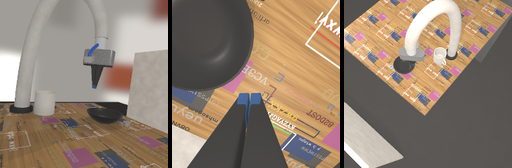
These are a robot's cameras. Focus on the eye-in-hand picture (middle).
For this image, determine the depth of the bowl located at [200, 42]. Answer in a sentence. The range from the camera to the bowl located at [200, 42] is 8.9 in.
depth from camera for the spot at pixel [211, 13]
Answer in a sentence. The camera depth at the spot at pixel [211, 13] is 8.4 in.
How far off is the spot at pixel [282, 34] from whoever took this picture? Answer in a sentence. From where the picture was taken, the spot at pixel [282, 34] is about 8.8 in away.
